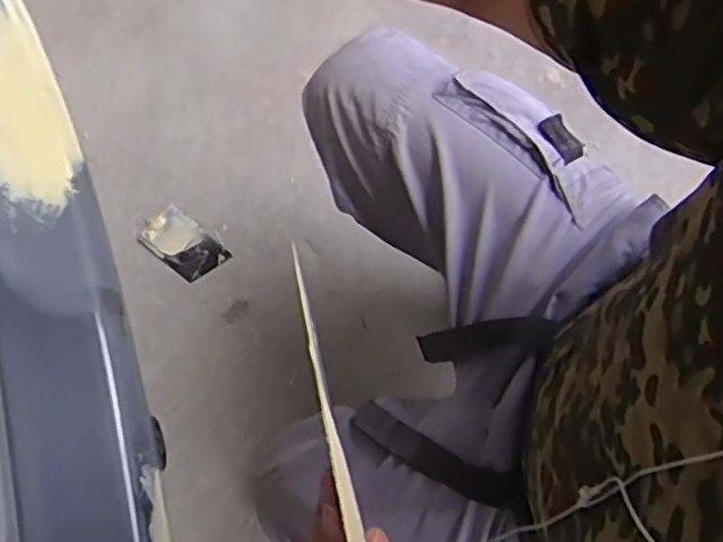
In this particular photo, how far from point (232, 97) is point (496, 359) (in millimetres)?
659

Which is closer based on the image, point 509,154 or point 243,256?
point 509,154

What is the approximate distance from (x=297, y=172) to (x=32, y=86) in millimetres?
600

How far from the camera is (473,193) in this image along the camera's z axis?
0.661 metres

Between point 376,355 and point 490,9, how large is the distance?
64.9 cm

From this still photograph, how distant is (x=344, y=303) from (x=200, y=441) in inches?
10.69

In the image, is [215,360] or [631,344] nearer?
[631,344]

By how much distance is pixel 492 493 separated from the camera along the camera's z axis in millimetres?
624

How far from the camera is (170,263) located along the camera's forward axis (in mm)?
1039

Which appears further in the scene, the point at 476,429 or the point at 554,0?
the point at 476,429

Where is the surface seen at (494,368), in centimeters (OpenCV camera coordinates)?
(12.2, 9.0, 65.6)

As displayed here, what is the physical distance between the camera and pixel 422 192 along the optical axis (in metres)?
0.673

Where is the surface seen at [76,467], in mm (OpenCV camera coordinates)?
(-169, 117, 422)

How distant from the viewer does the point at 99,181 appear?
1.078 meters

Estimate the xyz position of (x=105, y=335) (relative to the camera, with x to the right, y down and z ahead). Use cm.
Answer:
(-15.9, 4.0, 44.2)

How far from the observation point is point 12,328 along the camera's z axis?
430 millimetres

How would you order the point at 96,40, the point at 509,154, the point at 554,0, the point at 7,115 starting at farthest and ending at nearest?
the point at 96,40, the point at 509,154, the point at 7,115, the point at 554,0

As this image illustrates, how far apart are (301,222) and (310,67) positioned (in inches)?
9.87

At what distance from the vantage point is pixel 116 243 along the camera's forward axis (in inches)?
41.22

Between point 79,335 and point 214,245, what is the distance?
61.3cm

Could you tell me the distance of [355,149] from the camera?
70.1 centimetres

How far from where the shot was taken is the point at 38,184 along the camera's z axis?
46.4 cm

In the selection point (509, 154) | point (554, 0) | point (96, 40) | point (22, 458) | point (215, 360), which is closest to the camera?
point (554, 0)
